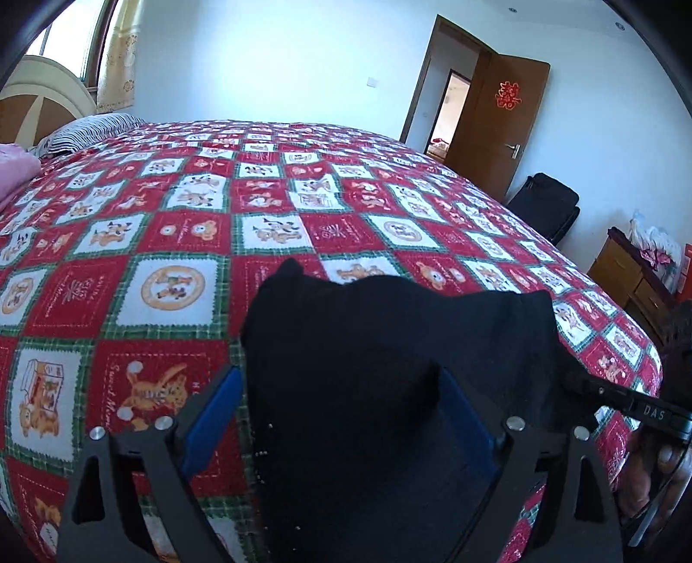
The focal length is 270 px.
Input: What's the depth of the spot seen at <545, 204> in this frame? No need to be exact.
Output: The camera is 1.60 m from the spot seen at <545, 204>.
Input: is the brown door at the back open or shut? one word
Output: Open
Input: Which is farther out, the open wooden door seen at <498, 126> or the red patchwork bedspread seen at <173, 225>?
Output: The farther one is the open wooden door.
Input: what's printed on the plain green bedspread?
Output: The bedspread isn't plain green, it's a mostly red and white patchwork with teddy bears and other cartoon animals.
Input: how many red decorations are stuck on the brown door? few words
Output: Just one
